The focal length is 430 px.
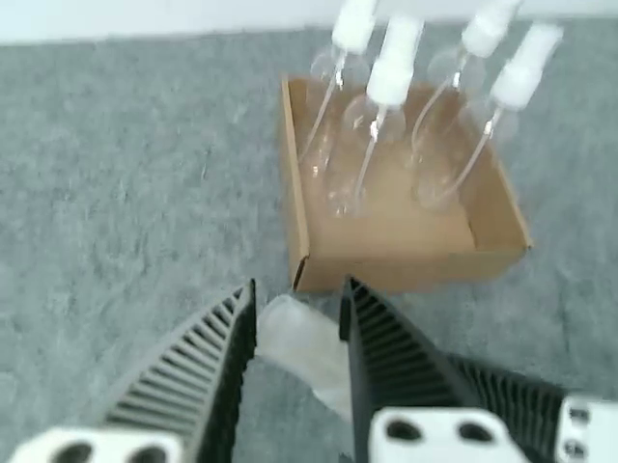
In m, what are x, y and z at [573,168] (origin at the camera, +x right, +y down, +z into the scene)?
(0.253, -0.065, 0.418)

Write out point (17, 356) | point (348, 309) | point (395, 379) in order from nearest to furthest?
point (395, 379) → point (348, 309) → point (17, 356)

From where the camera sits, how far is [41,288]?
0.304 metres

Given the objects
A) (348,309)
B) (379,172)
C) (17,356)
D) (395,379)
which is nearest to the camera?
(395,379)

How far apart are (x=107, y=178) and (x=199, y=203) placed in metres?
0.080

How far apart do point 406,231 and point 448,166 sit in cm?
7.4

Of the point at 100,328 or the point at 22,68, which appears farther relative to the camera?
the point at 22,68

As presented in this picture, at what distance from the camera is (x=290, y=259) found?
328 mm

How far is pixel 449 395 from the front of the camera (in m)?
0.081

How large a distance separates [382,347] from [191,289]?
9.90 inches

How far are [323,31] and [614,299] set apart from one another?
386mm

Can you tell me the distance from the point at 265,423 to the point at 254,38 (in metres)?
0.388

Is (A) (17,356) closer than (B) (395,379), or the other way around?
(B) (395,379)

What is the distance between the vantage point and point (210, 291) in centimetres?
32.4

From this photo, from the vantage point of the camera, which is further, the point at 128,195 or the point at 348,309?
the point at 128,195

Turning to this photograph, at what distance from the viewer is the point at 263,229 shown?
35.5cm

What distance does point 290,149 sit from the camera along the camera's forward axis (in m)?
0.332

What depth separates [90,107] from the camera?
0.406 metres

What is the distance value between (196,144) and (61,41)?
19.8cm

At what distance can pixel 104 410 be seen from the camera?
0.081 m

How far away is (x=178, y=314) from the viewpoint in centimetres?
31.1

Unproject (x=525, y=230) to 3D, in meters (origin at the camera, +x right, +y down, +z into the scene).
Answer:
(0.153, -0.004, 0.308)

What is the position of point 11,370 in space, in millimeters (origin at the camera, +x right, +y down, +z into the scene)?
(-184, 84, 269)
